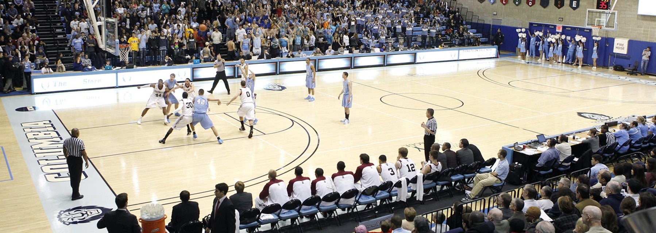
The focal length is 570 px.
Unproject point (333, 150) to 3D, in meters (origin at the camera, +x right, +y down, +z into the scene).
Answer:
(0.14, 0.94, 15.56)

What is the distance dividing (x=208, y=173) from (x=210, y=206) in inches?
86.1

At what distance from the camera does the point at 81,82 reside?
22.9 m

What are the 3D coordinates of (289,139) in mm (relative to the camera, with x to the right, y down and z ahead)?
(-1114, 677, 16656)

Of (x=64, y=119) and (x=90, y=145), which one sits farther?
(x=64, y=119)

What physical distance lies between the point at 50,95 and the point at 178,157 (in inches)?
397

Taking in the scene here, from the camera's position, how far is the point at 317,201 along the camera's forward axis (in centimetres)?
1004

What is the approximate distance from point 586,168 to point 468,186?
3123 millimetres

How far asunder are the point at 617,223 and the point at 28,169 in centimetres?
1246

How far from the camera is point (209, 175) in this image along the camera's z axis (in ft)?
44.0

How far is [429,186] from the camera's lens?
456 inches

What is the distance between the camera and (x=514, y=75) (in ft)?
97.0

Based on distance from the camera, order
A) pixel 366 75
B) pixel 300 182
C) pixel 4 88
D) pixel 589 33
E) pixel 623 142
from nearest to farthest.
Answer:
1. pixel 300 182
2. pixel 623 142
3. pixel 4 88
4. pixel 366 75
5. pixel 589 33

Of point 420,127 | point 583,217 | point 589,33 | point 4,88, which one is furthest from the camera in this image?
point 589,33

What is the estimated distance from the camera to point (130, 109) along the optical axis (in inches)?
792

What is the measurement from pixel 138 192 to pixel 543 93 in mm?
18233

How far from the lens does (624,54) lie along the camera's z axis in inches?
1273

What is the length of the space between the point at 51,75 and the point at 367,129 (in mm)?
12827

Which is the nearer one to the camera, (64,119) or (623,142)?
(623,142)

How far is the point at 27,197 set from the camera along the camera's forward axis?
1173 centimetres

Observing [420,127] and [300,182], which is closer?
[300,182]

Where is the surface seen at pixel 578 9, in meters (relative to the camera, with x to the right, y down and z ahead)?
(15.47, -6.63, 35.16)

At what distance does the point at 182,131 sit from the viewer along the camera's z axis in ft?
57.6
